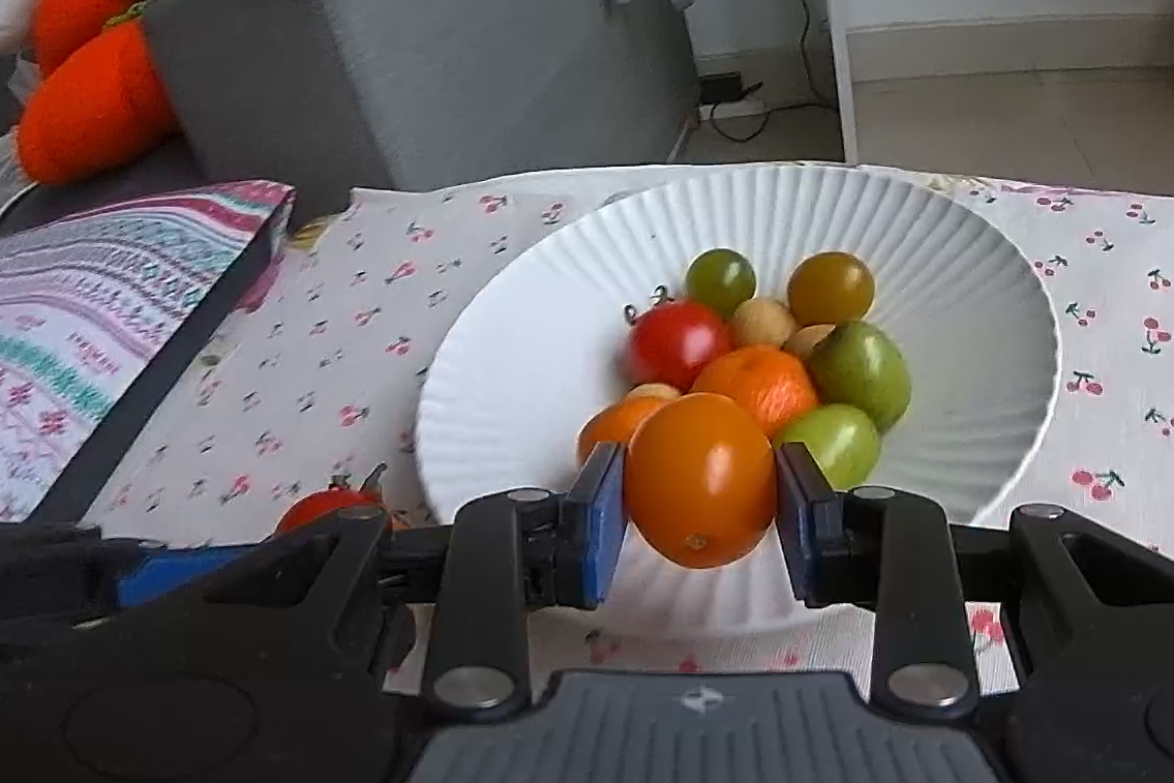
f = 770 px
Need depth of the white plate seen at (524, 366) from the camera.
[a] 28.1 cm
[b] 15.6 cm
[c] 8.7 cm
a
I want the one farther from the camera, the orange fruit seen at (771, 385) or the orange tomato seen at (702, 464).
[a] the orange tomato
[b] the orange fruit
b
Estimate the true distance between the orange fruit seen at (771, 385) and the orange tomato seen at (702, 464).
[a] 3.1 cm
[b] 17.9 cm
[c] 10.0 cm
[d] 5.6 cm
c
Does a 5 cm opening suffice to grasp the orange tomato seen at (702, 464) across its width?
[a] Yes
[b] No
a
